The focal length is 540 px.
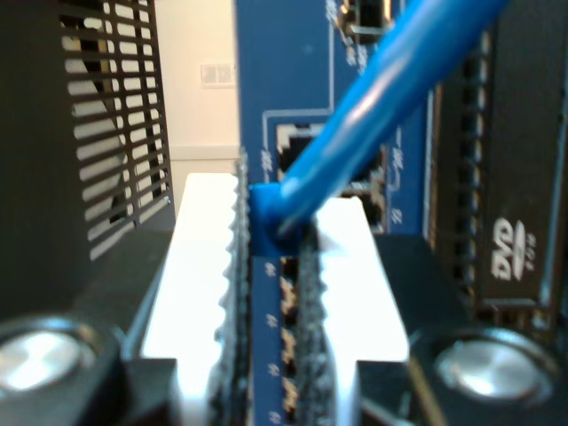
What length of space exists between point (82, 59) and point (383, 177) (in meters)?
0.313

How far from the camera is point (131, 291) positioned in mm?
79

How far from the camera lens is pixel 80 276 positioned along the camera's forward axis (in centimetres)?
37.9

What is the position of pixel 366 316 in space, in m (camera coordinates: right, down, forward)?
(0.011, 0.015, 0.075)

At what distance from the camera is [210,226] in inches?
3.76

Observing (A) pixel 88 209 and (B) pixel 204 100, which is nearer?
(A) pixel 88 209

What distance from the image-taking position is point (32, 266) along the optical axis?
32.2 centimetres

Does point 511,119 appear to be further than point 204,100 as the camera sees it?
No

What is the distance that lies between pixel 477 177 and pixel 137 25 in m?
0.449

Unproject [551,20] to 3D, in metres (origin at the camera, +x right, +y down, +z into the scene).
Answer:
(0.054, -0.039, 0.112)

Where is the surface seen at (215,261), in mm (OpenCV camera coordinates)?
(-12, 8, 86)

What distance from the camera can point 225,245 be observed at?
0.090 m

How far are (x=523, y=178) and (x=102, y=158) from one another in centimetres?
35.5

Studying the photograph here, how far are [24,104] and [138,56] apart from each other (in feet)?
0.660

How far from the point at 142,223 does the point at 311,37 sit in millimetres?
398

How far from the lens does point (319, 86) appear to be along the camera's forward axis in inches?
5.22

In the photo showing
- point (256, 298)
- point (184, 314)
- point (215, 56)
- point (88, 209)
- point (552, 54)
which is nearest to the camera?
point (184, 314)

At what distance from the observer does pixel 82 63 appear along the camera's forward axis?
0.382m

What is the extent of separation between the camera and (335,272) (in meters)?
0.085

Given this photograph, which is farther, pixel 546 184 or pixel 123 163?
pixel 123 163

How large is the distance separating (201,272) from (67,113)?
318 mm

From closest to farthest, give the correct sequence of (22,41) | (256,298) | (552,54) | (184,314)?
(184,314)
(552,54)
(256,298)
(22,41)

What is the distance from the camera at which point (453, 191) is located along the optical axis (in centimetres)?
12.4
